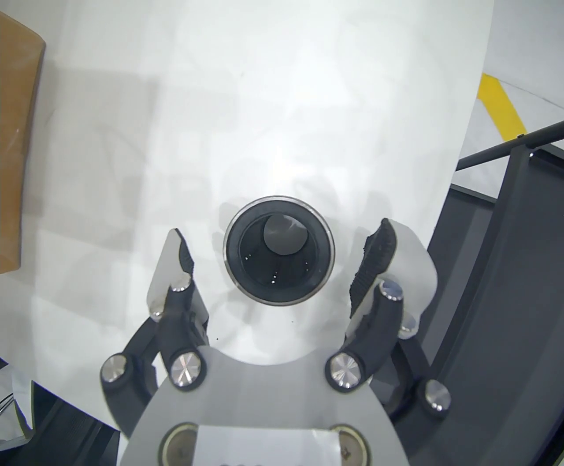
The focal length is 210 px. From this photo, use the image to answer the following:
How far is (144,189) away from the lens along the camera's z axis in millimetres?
176

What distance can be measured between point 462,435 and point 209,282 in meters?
0.573

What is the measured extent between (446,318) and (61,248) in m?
0.934

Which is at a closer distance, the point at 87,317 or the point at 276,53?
the point at 276,53

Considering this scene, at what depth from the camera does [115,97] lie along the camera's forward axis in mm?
171

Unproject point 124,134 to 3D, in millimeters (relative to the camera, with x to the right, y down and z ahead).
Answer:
(-126, -77, 173)

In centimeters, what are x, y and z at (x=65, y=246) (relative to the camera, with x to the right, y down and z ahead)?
(-19.9, 2.0, 19.2)

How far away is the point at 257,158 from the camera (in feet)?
0.525

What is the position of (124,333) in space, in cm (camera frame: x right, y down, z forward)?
(-14.1, 10.2, 19.2)

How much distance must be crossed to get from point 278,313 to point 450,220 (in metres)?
0.734

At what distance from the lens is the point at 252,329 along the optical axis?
0.569ft

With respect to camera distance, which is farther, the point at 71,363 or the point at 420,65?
the point at 71,363

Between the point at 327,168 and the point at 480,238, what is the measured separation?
0.790m

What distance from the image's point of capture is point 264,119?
15.6cm

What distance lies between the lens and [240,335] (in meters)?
0.176

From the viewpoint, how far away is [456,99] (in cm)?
13.5

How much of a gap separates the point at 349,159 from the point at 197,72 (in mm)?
135

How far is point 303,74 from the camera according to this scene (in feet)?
0.490

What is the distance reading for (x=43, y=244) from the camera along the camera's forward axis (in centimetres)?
19.6

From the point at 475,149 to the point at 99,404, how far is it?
1.105 m

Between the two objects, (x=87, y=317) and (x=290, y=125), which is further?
(x=87, y=317)
